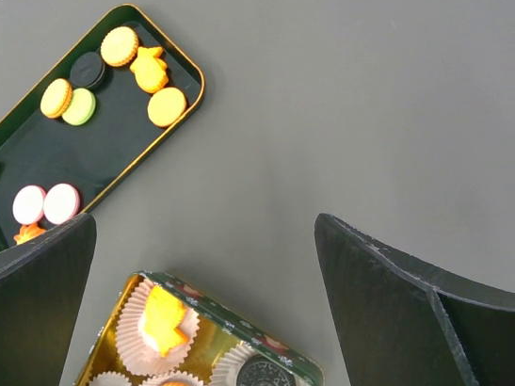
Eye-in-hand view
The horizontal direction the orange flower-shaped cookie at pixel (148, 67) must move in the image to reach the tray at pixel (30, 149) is left.
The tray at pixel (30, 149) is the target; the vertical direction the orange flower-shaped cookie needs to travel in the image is down.
